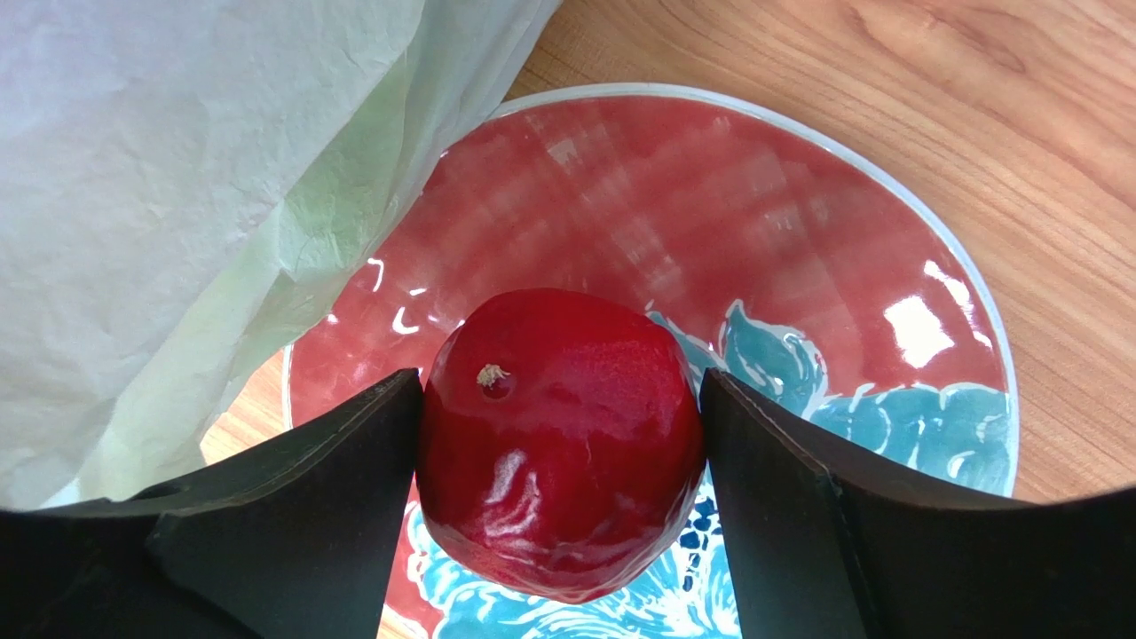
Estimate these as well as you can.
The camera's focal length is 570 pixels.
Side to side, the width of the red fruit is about 7cm.
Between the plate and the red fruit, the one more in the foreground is the red fruit.
